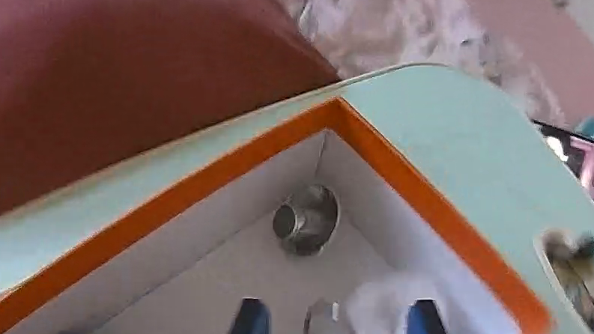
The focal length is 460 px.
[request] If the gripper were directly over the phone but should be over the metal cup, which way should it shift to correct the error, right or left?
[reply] Left.
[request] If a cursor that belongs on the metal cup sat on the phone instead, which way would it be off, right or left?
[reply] Right.
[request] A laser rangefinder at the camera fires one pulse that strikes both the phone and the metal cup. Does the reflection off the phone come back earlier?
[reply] No.
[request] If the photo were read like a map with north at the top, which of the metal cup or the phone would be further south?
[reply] The metal cup.
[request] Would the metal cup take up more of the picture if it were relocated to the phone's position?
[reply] No.
